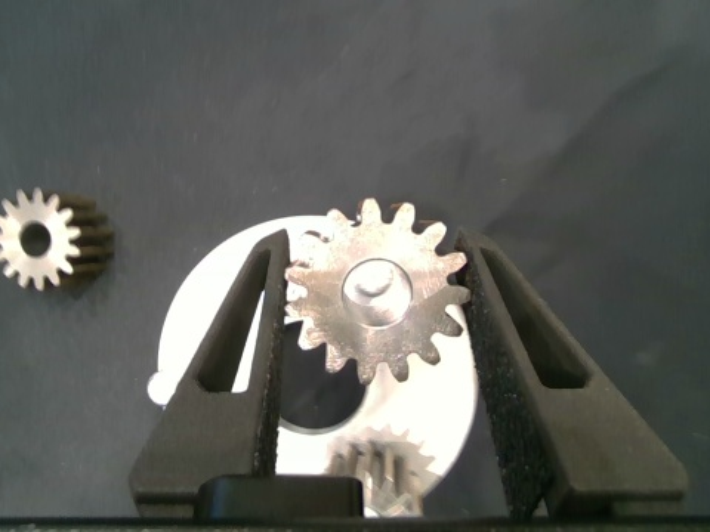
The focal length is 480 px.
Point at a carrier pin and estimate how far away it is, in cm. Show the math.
Pixel: (373, 281)
Edges: (358, 264), (399, 320)
Size in the image = sqrt((399 - 358)^2 + (320 - 264)^2) = 69 px
Real size: about 1.6 cm
Distance = focal length * real size / size in the image = 480 * 1.6 / 69 = 11.1 cm
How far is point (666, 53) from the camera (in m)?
0.183
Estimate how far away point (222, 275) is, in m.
0.206
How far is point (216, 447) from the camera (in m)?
0.068
